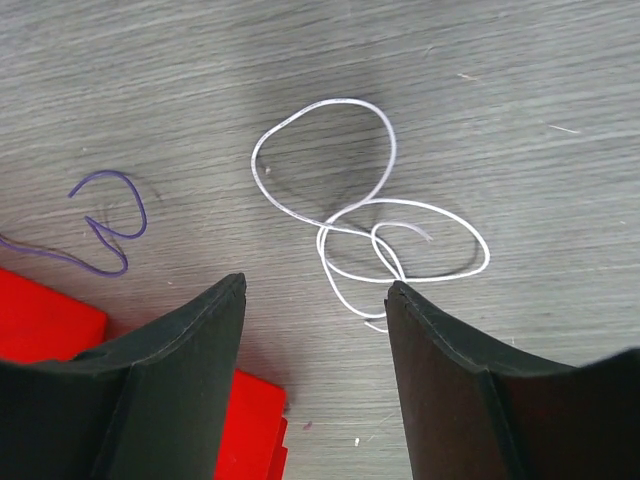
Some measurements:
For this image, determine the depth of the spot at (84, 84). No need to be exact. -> 18 cm.
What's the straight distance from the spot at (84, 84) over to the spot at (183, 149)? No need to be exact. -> 5 cm.
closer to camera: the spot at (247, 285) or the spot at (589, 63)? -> The spot at (589, 63).
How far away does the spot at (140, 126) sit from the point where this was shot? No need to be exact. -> 18 cm.
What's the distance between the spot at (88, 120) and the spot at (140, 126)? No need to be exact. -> 3 cm.
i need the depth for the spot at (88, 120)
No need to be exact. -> 19 cm.
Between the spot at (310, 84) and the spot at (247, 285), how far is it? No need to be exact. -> 11 cm.
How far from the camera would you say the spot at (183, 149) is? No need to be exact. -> 19 cm.
